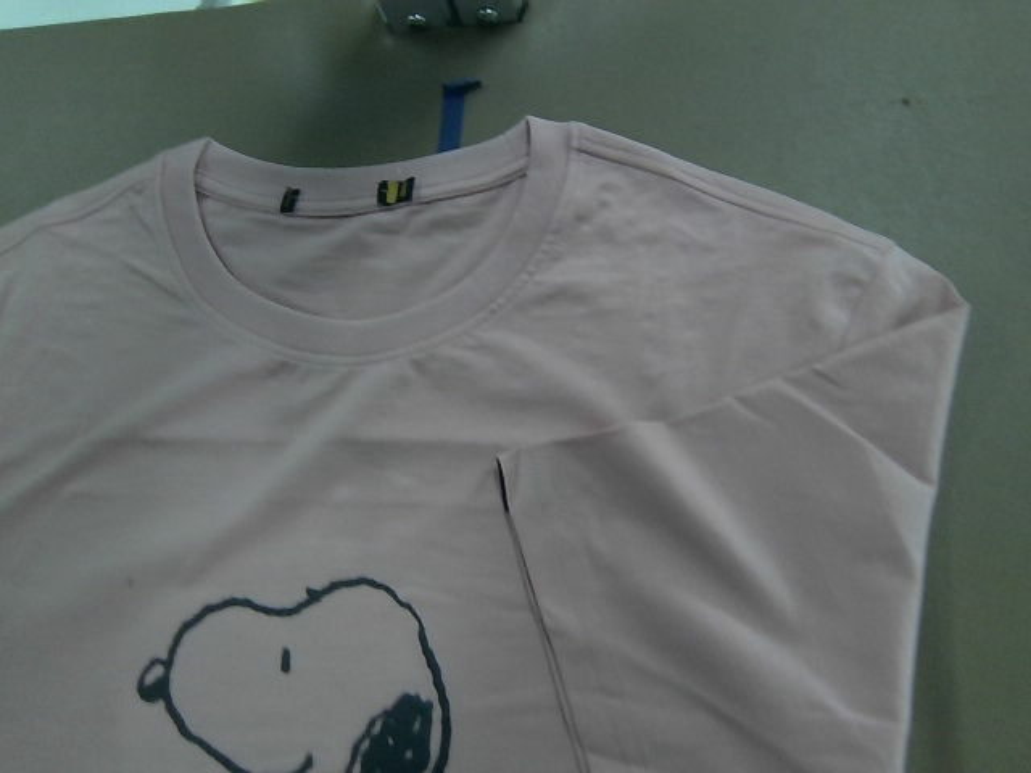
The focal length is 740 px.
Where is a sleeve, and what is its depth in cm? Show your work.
Location: (720, 556)
Endpoints: (506, 509), (931, 509)
Size in the image = 931 - 506 = 425 px
True size: about 14.6 cm
Depth = focal length * true size / size in the image = 740 * 14.6 / 425 = 25.4 cm
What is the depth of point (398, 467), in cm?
28.7
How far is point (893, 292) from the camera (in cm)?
27.2
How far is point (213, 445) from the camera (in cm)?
30.4
